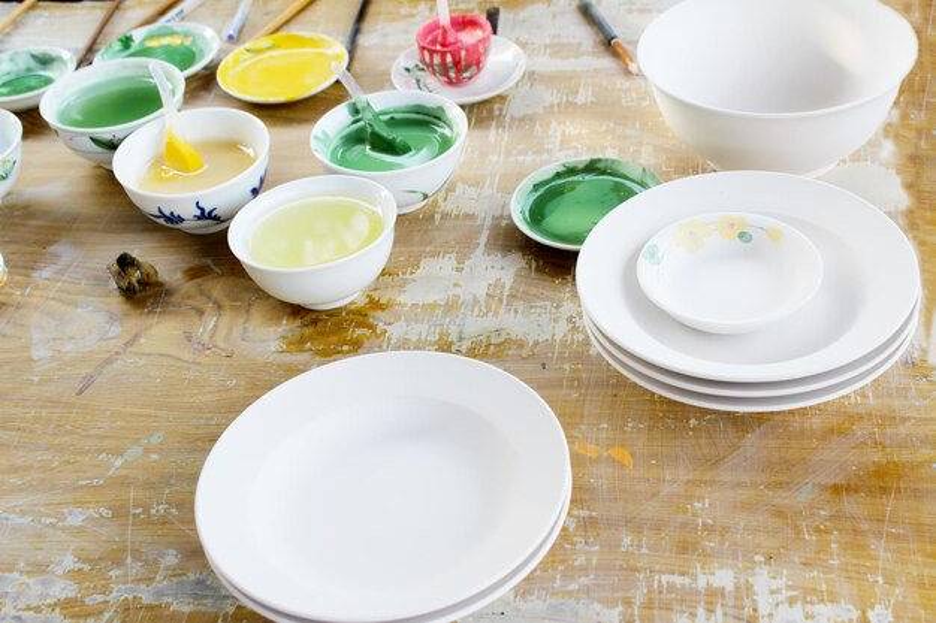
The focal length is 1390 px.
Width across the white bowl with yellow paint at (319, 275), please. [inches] 4.2 inches
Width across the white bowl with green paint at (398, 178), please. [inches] 4.3 inches
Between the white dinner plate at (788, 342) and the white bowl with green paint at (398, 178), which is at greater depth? the white bowl with green paint
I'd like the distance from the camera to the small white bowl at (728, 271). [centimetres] 89.6 centimetres
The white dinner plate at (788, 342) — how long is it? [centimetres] 21.1 centimetres
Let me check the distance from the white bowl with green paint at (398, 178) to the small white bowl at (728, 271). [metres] 0.249 metres
